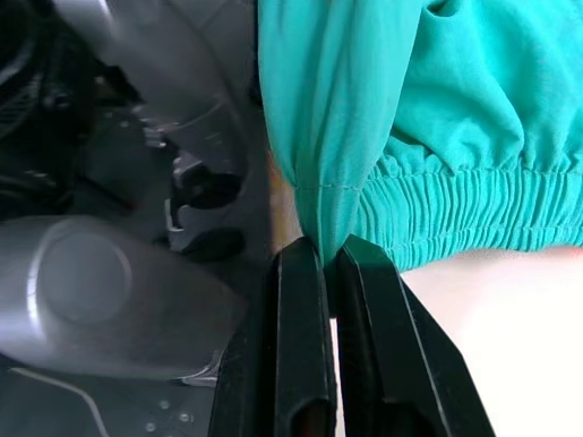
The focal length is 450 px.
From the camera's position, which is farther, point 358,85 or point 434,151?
point 434,151

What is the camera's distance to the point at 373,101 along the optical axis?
0.084m

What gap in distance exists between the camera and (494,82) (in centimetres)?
12.3

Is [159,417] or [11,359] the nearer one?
[11,359]

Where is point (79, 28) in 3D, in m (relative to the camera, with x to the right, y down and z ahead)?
(-0.161, -0.144, 0.332)

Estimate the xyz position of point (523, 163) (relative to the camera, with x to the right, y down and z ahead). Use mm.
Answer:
(70, -16, 131)

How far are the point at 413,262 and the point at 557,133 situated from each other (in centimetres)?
5.7

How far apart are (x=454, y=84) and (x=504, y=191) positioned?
0.114 feet

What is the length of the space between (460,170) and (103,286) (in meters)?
0.240

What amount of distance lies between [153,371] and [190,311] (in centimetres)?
5.4

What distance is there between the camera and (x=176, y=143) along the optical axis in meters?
0.554

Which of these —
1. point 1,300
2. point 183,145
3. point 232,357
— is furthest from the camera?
point 183,145

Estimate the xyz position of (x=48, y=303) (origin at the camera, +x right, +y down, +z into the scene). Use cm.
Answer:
(-13.6, 4.8, 25.1)

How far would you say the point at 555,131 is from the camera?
0.127m

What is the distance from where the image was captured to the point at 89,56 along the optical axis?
1.048ft

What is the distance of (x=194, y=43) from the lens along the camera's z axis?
0.436 metres

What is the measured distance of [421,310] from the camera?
7.2 centimetres

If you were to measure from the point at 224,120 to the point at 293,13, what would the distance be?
453 mm

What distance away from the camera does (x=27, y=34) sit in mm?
259

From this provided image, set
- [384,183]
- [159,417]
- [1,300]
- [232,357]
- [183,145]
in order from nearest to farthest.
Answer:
1. [232,357]
2. [384,183]
3. [1,300]
4. [183,145]
5. [159,417]

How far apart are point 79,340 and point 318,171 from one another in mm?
240

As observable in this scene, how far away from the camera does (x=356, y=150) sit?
85mm

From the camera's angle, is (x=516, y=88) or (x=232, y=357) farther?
(x=516, y=88)
